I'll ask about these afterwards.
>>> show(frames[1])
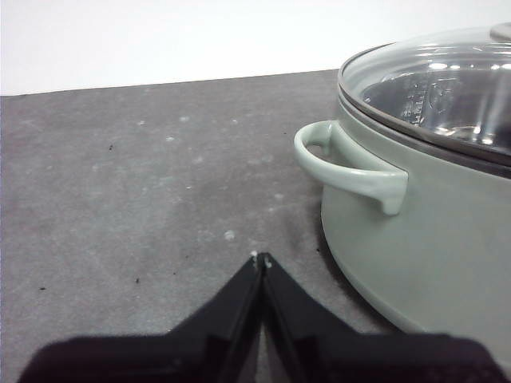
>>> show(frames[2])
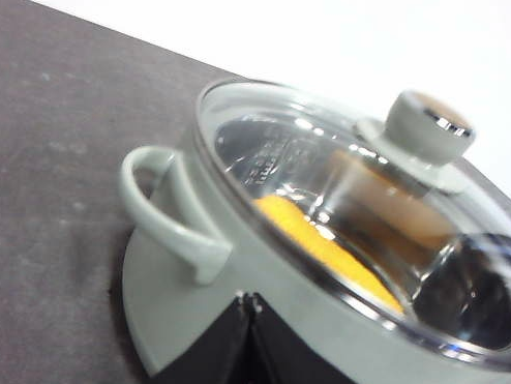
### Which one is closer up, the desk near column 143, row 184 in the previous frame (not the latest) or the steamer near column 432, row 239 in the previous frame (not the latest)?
steamer

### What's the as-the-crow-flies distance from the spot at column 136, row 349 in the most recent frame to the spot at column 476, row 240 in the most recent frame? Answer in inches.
9.5

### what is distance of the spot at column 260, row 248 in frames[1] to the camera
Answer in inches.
12.3

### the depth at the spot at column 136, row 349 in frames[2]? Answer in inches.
11.2

